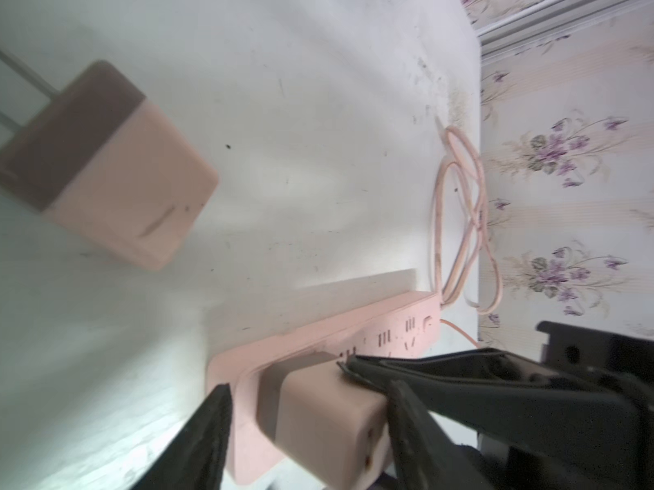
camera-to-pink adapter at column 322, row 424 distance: 3.5 inches
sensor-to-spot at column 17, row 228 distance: 2.9 inches
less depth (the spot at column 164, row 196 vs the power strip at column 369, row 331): the spot at column 164, row 196
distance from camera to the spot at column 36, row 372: 3.1 inches
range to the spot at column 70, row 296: 3.3 inches
